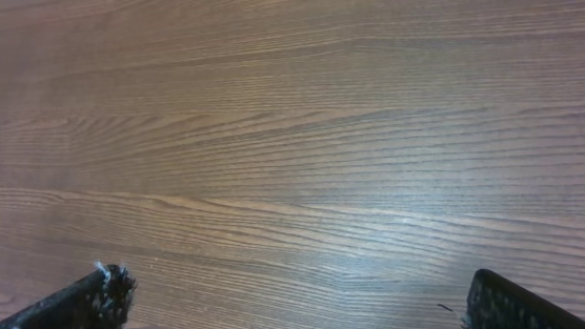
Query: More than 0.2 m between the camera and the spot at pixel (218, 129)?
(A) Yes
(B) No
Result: A
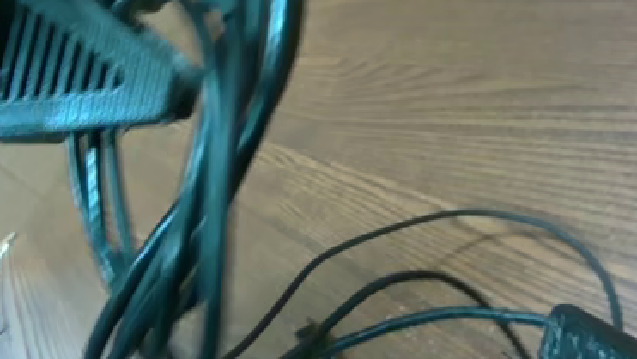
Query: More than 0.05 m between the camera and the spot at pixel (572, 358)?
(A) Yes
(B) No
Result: A
